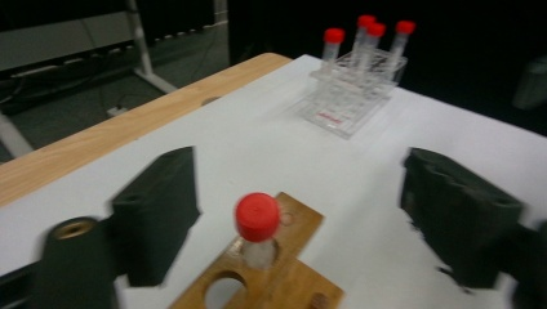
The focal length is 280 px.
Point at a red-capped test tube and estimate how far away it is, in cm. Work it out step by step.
Location: (257, 209)
Edges: (238, 230), (276, 230)
Size in pixels = 276 − 238 = 38 px
Real size ≈ 1.7 cm
Distance from the camera = focal length × real size / size in pixels = 280 × 1.7 / 38 = 12.5 cm
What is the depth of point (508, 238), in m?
0.063
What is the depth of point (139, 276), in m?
0.072
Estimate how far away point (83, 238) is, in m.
0.061
